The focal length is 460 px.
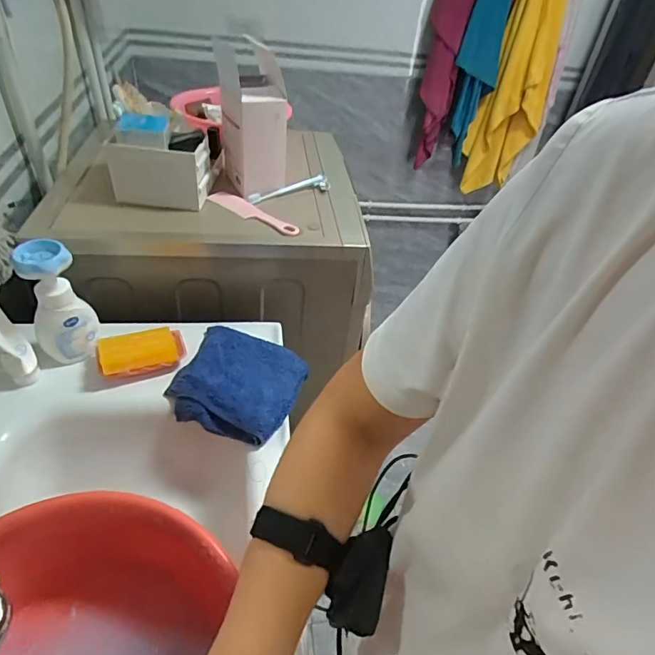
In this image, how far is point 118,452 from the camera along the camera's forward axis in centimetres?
69.3

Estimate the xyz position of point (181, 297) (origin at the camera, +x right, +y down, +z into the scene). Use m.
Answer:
(-0.270, -0.055, 0.857)

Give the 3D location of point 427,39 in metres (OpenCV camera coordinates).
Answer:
(0.407, -1.171, 1.896)

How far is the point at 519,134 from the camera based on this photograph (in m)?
2.157

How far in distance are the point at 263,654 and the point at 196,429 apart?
0.454m

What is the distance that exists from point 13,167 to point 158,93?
3.057ft

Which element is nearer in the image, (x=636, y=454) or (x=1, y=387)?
(x=636, y=454)

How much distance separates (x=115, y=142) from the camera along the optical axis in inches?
30.56

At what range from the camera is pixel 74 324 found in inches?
27.04

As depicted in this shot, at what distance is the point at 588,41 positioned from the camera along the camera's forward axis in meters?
2.036

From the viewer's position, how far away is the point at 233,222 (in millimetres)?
863

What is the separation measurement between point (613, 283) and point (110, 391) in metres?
0.679

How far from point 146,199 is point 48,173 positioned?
330 mm

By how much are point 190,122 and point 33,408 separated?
614 mm

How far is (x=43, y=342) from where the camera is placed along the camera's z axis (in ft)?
2.246

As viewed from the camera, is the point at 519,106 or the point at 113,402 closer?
the point at 113,402

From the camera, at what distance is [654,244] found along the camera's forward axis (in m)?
0.196

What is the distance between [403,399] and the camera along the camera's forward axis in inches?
12.37

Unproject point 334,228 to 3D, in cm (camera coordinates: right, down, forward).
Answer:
(1.5, -22.0, 103.1)

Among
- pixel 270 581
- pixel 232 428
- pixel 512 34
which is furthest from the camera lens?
pixel 512 34

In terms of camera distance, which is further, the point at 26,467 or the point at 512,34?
the point at 512,34

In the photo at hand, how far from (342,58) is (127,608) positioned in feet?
6.387

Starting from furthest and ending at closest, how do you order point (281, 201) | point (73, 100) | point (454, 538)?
1. point (73, 100)
2. point (281, 201)
3. point (454, 538)
